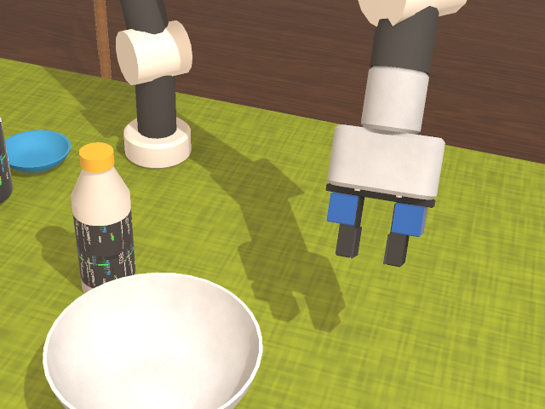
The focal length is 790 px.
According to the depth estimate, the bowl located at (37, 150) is 98 centimetres from the camera.
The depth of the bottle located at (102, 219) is 72 centimetres.
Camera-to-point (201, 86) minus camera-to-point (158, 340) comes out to 178 centimetres.
